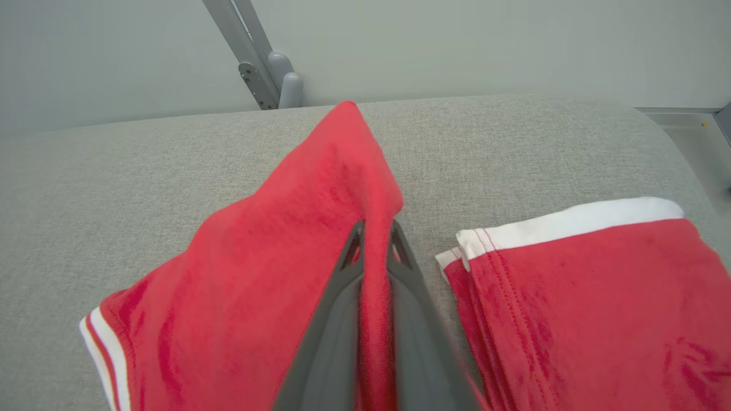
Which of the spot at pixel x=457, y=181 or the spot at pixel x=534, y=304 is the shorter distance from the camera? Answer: The spot at pixel x=534, y=304.
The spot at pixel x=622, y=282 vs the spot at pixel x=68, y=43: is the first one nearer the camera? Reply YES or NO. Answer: YES.
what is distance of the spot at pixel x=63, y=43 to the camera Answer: 17.6 inches.
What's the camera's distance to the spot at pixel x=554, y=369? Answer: 5.1 inches.
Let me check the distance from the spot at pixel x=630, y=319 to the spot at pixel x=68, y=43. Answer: 30.9 inches.
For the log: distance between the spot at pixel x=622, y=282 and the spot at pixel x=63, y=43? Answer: 31.0 inches.
